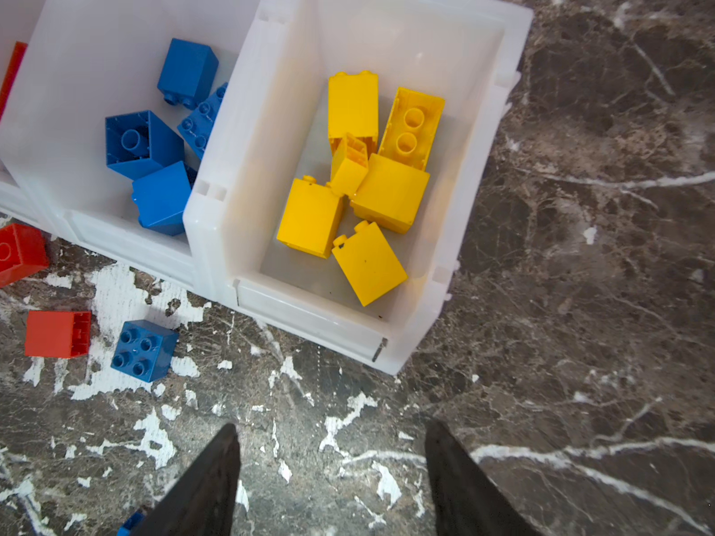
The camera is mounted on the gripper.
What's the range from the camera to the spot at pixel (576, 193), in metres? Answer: 0.220 metres
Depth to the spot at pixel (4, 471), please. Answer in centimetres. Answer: 21.0 centimetres
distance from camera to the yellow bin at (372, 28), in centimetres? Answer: 16.9 centimetres
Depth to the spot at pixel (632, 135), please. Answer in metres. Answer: 0.223 metres
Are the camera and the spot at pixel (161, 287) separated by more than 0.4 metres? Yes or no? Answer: no
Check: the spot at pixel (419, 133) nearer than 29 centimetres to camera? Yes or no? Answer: yes
